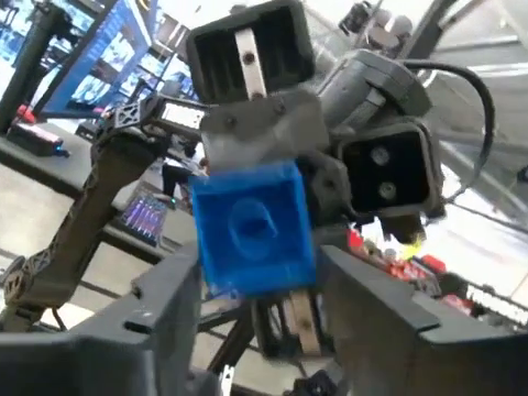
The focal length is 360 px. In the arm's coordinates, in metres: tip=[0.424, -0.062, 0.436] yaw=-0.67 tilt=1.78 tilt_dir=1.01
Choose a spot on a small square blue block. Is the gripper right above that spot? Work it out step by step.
Small square blue block: pixel (251, 215)
Where the gripper would land: (263, 263)
Offset right in the picture ≈ -0.011 m
Offset up in the picture ≈ -0.004 m
Picture right, in the arm's axes = (cos(yaw), sin(yaw)) = (cos(-0.67), sin(-0.67)) = (0.784, -0.621)
Picture up, in the arm's axes = (-sin(yaw), cos(yaw)) = (0.621, 0.784)
Move = offset right * picture right + offset up * picture up = -0.011 * (0.784, -0.621) + (-0.004) * (0.621, 0.784) = (-0.011, 0.004) m
Goal = tip + move = (0.424, -0.062) + (-0.011, 0.004) = (0.413, -0.058) m
Length of the move = sqrt((-0.011)^2 + 0.004^2) = 0.012 m
Lined up (within 0.02 m)? 0.012 < 0.02, so yes
